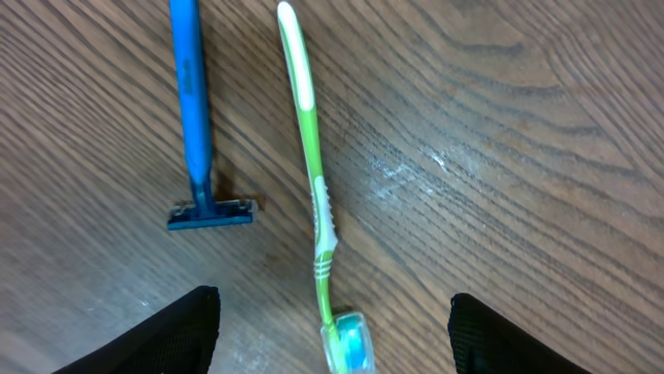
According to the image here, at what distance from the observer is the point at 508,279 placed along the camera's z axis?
186 mm

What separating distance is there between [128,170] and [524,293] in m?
0.220

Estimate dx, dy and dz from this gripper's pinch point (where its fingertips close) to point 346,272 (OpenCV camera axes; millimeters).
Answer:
(8, 11, 84)

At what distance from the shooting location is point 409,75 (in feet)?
0.548

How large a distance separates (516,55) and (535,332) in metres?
0.154

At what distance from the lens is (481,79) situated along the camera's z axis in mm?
170

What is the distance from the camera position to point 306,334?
0.182m

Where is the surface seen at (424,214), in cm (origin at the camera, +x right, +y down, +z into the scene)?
(4.8, 1.4, 17.7)

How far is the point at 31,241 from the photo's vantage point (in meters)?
0.166

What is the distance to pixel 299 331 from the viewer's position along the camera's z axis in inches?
7.15

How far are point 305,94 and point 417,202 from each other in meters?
0.079

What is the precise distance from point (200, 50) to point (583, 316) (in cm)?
24.9

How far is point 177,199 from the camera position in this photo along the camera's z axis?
168mm

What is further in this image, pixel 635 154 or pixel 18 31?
pixel 635 154

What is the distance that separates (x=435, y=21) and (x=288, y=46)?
7.3cm

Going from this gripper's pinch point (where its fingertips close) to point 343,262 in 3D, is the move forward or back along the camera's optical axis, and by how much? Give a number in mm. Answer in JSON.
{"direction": "forward", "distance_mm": 83}

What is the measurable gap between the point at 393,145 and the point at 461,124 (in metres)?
0.037

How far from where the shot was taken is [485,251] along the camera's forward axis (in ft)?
0.599

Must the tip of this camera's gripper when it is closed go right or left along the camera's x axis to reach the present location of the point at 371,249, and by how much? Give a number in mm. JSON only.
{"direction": "right", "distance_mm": 21}

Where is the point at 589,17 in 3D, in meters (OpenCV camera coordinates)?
(0.130, -0.087, 0.169)

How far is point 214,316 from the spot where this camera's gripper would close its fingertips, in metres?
0.033

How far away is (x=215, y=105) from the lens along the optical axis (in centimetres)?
16.3

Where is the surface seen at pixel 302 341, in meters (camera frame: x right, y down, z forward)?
(-0.017, 0.083, 0.183)
